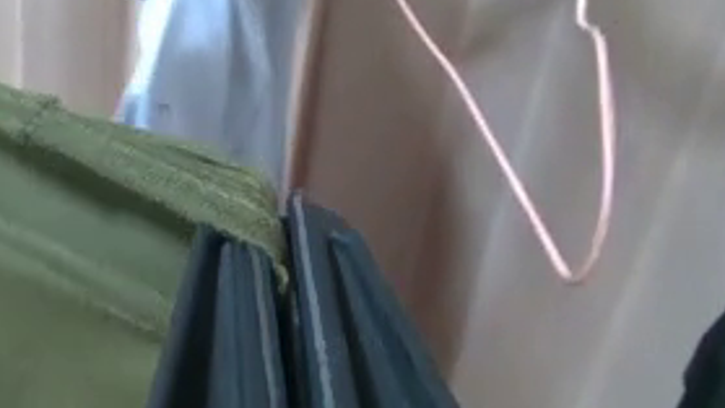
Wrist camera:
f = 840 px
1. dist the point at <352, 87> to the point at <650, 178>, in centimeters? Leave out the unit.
25.8
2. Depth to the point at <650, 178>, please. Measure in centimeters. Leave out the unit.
69.5
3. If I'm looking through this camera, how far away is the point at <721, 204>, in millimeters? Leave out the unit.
679
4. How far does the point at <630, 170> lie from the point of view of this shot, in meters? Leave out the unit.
0.700
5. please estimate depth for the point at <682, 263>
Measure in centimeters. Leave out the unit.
70.5
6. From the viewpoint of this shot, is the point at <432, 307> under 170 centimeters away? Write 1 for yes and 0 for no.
1
